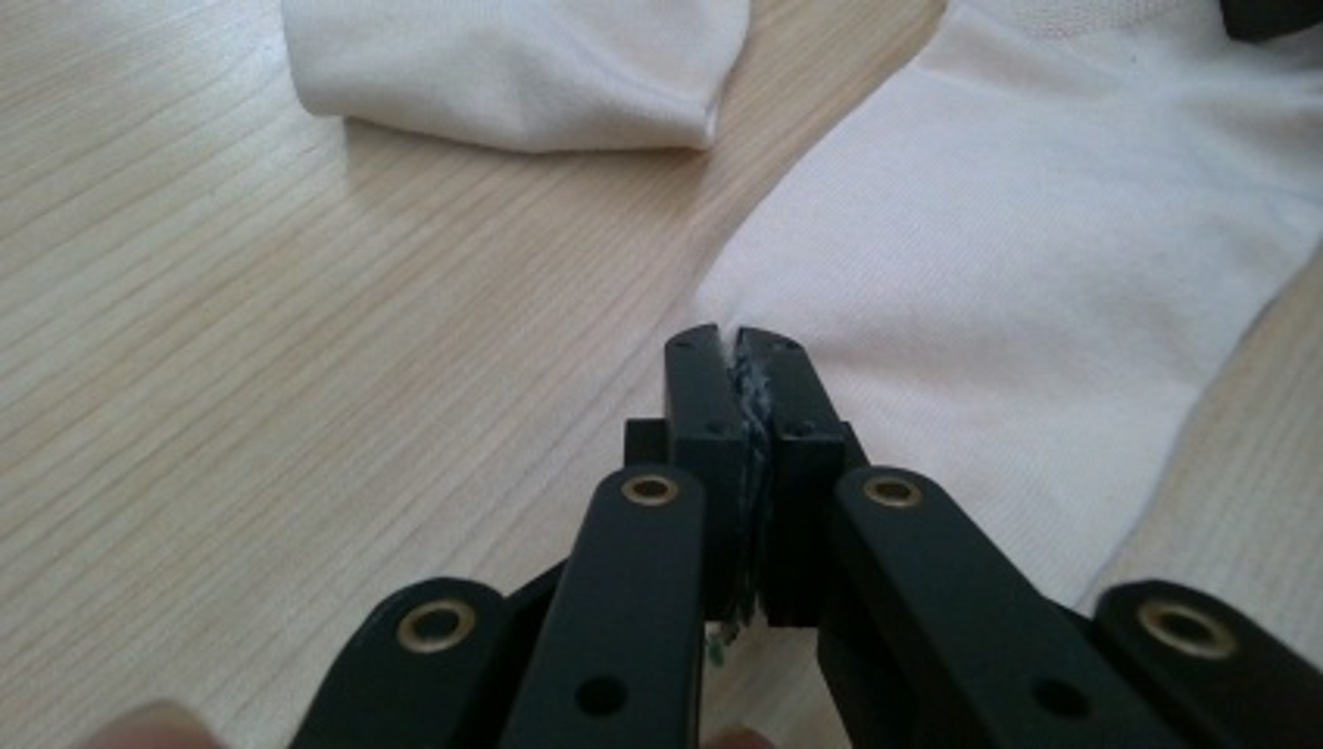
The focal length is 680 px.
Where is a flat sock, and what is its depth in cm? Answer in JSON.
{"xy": [1000, 294], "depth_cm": 10.6}
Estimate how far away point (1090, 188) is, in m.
0.13
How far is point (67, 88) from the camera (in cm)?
14.7
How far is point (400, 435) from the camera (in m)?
0.12
